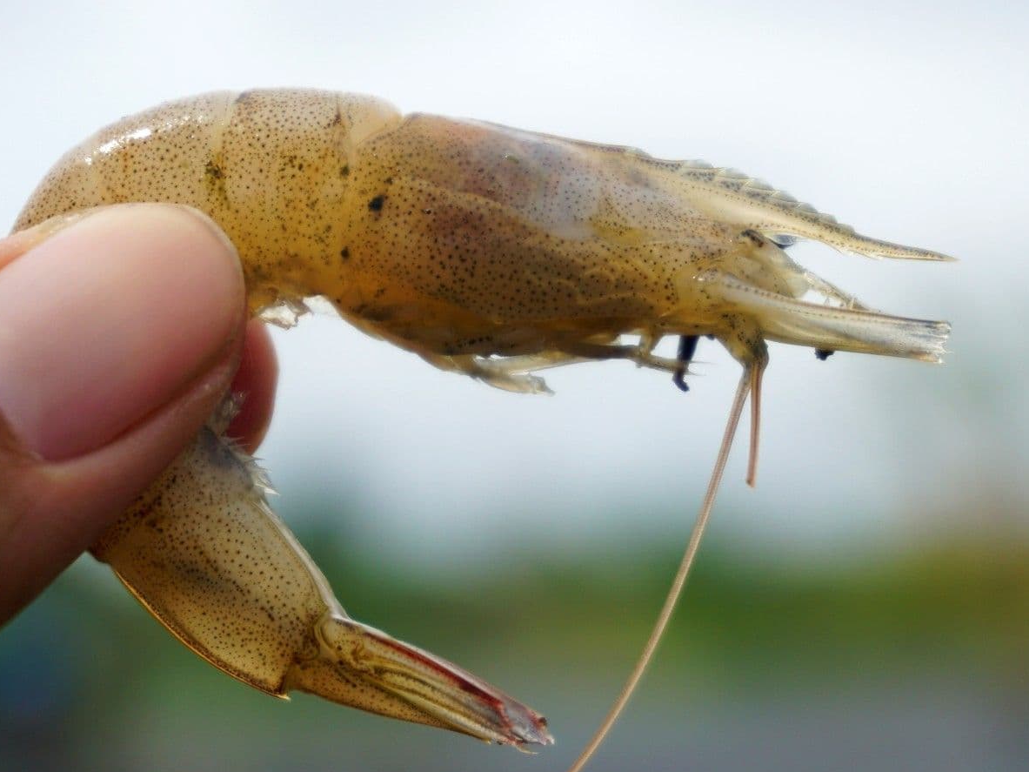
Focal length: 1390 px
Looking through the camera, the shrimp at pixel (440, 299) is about 3.2 inches away.
